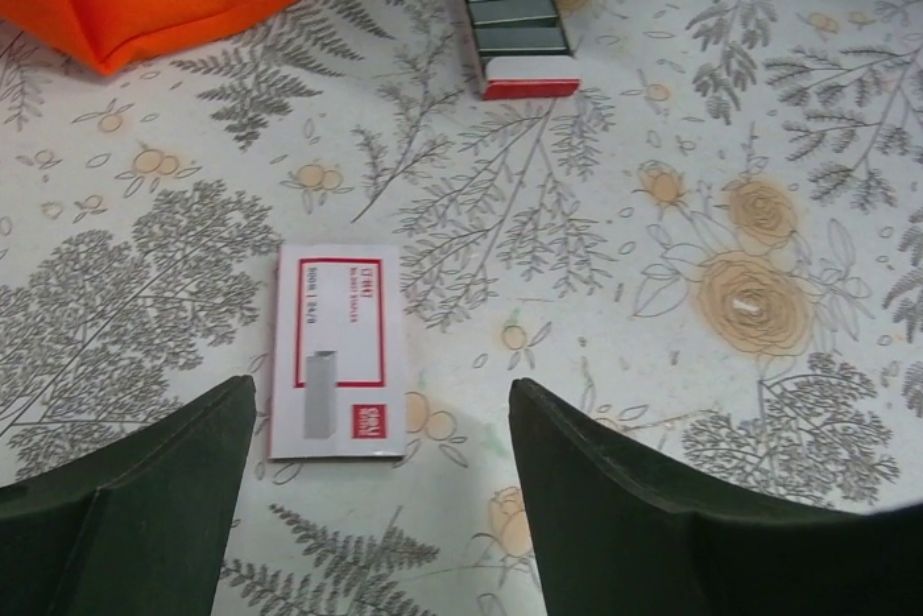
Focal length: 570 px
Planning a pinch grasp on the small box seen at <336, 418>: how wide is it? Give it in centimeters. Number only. 3.9
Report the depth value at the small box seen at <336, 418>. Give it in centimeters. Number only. 16.4
